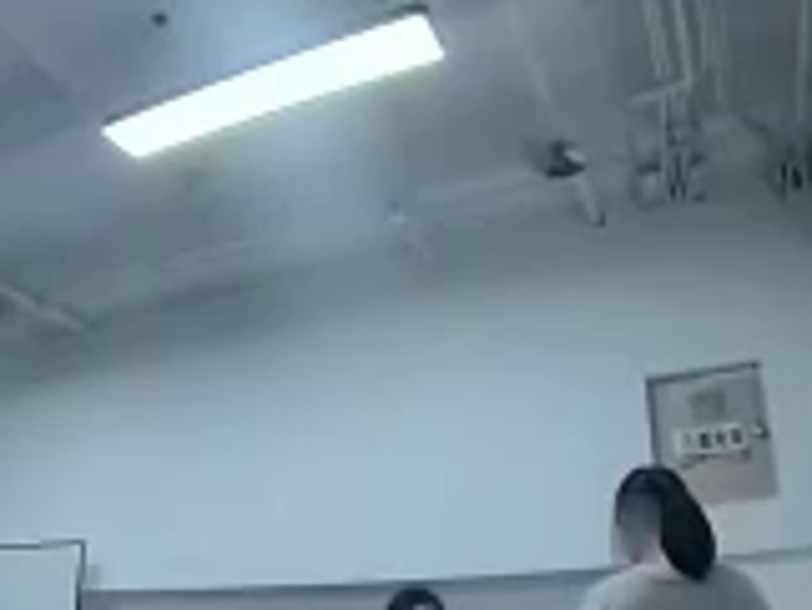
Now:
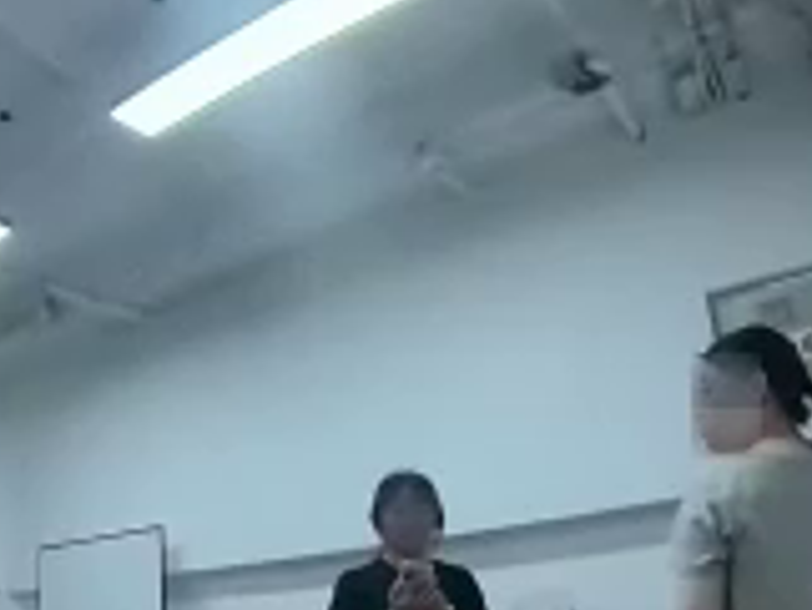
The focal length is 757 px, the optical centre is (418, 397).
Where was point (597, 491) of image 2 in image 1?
[522, 553]
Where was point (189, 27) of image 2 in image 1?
[190, 57]
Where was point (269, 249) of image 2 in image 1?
[226, 279]
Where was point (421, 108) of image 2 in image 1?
[396, 166]
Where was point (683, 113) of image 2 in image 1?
[642, 206]
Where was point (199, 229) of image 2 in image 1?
[158, 250]
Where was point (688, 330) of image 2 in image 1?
[626, 410]
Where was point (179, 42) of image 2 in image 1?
[180, 71]
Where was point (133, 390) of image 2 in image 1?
[67, 400]
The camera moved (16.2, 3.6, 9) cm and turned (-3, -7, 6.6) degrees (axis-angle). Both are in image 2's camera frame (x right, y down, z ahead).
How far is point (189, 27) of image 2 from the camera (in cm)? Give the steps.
In image 1: (190, 57)
Lens distortion: too large to triangulate
Depth ≈ 281.9 cm
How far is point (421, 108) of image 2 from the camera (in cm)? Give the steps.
In image 1: (396, 166)
Lens distortion: too large to triangulate
Depth ≈ 317.0 cm
